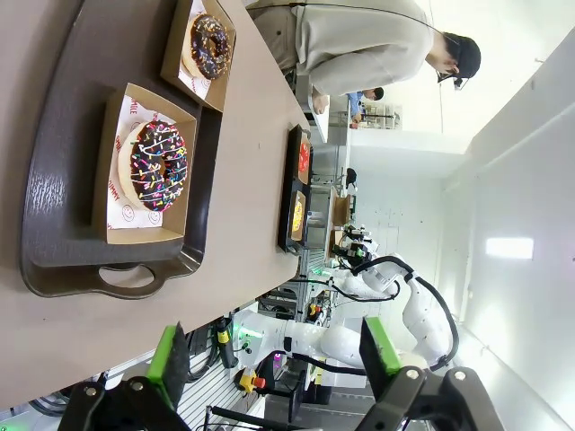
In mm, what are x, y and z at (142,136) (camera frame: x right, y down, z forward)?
(-134, -83, 287)

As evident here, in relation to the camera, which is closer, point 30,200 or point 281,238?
point 30,200

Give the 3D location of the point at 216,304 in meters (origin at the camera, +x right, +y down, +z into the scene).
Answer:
(-0.121, 0.153, 0.583)

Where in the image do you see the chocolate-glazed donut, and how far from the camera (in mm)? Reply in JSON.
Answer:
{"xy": [209, 46], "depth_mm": 381}

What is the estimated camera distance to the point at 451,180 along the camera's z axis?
14.273ft

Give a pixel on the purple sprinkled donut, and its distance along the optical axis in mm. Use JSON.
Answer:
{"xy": [157, 164], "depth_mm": 302}

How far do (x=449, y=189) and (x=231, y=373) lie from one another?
435.0 centimetres

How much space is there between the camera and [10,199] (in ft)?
0.604

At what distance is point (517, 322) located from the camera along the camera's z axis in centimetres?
230.6

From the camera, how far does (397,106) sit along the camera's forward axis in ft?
14.874

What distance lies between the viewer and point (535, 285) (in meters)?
2.095

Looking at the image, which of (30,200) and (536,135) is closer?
(30,200)

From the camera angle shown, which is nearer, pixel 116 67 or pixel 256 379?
pixel 116 67

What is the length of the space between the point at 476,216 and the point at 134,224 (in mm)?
4189

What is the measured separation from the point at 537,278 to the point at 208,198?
2793mm

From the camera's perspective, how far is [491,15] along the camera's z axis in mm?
2916

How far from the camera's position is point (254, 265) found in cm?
78.5

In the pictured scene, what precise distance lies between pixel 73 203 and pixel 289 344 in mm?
951

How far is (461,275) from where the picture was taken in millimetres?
3890
